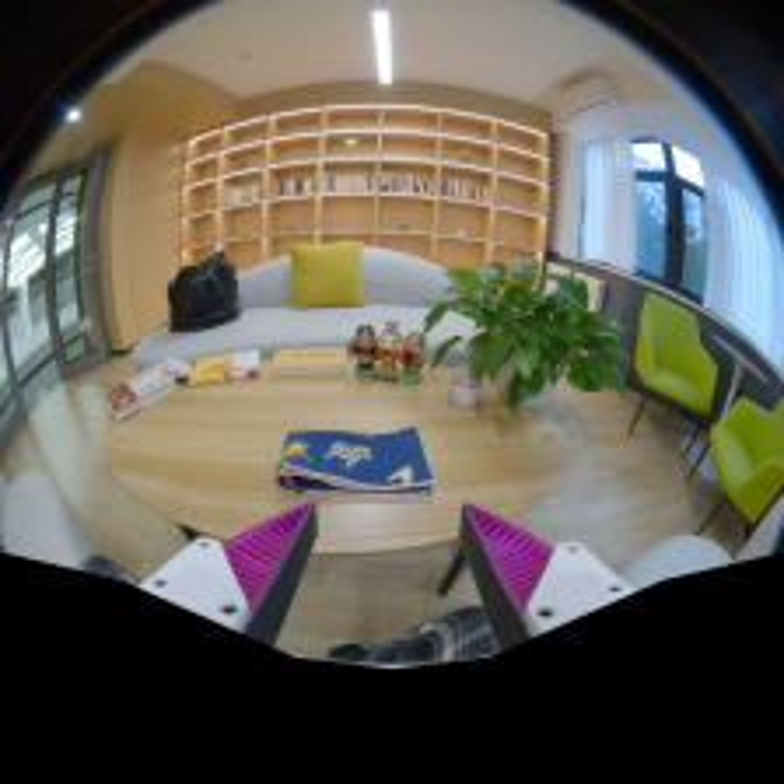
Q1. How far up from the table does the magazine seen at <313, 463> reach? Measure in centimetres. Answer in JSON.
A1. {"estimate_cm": 3.7}

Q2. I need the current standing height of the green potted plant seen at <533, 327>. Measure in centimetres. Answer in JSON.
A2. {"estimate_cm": 31.7}

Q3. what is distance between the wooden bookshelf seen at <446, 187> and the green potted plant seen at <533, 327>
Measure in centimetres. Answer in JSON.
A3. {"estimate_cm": 283.3}

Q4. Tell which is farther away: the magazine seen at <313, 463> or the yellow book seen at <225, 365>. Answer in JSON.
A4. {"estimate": "yellow book"}

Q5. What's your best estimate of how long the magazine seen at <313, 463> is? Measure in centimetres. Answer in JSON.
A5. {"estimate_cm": 24.0}

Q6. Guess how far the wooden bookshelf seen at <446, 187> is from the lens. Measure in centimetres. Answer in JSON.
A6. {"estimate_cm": 255.2}

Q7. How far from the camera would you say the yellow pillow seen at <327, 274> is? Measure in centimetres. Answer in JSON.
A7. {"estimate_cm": 153.3}

